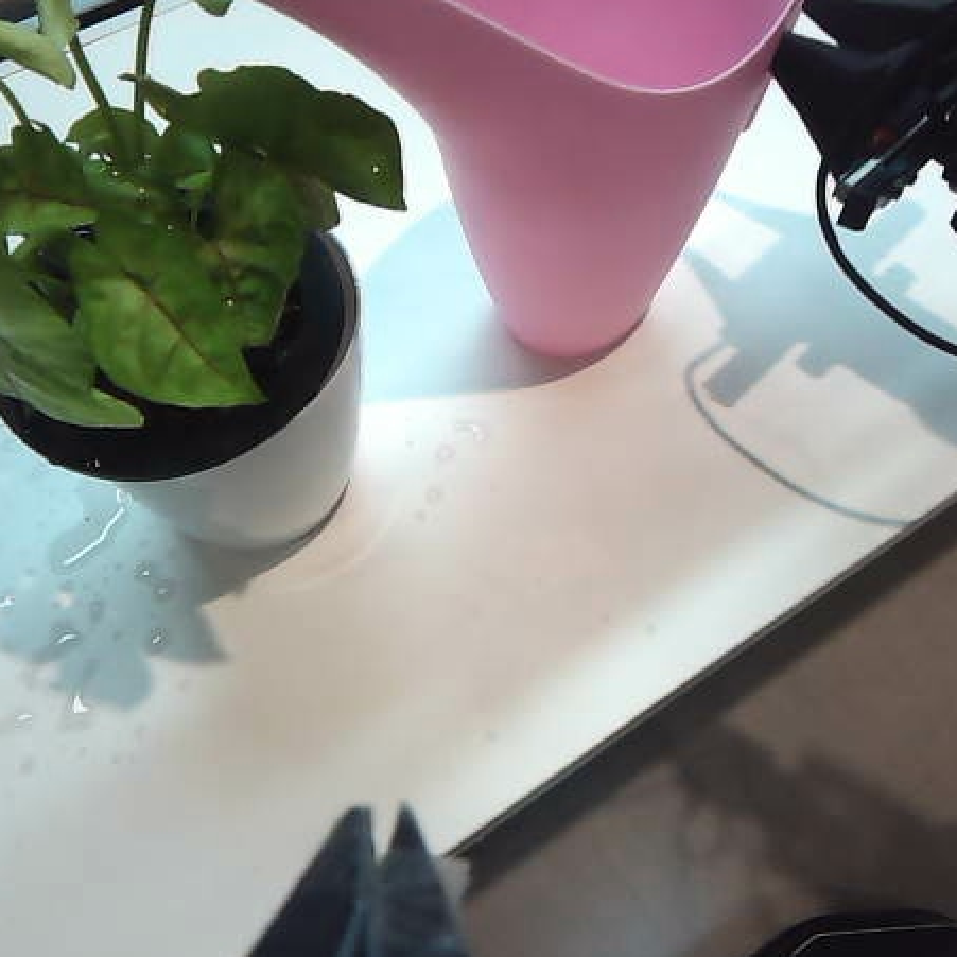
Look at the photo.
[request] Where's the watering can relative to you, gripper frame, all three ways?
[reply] 42 millimetres to the right, 35 millimetres up, 261 millimetres forward
